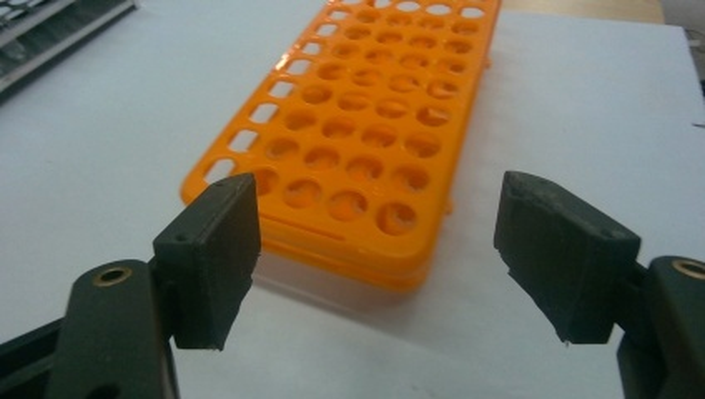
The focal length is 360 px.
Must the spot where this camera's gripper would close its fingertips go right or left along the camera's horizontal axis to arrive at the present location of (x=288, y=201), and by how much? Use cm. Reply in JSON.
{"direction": "left", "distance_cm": 3.8}

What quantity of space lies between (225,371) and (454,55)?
0.213 m

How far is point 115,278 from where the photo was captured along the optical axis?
69 millimetres

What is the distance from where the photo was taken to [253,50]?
0.330 meters

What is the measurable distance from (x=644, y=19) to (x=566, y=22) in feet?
0.313

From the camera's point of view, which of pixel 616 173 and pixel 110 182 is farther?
pixel 110 182

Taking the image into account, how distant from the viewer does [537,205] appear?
8.5cm

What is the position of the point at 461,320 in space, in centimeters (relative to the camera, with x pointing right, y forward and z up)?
(5.3, 17.5, -5.9)

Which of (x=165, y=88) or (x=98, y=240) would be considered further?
(x=165, y=88)

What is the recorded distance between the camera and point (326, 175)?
0.171 meters

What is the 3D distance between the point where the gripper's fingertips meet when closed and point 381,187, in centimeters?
5.4

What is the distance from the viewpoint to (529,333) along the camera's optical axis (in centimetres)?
16.9

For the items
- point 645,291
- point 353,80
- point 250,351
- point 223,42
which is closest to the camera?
point 645,291

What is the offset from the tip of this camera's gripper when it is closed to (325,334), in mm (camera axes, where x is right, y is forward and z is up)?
(-22, 63, -59)

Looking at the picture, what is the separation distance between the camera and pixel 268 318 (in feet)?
0.596

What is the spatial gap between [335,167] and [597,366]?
0.148m

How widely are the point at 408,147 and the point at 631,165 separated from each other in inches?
5.94

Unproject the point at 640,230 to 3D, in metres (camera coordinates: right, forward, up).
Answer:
(0.157, 0.195, -0.017)

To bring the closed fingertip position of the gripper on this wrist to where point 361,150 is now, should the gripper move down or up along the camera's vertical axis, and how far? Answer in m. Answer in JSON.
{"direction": "up", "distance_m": 0.031}

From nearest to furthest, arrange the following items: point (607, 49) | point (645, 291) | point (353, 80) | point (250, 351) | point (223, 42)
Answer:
point (645, 291), point (250, 351), point (353, 80), point (607, 49), point (223, 42)

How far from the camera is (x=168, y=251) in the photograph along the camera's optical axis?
6.8 centimetres

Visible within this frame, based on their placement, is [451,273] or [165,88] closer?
[451,273]

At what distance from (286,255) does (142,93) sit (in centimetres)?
22.6

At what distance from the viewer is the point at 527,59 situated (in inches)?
11.57

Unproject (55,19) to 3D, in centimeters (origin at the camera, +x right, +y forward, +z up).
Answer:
(-27.9, 33.9, 17.0)

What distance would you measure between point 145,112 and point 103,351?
287 millimetres

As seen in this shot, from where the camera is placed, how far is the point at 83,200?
0.785 feet
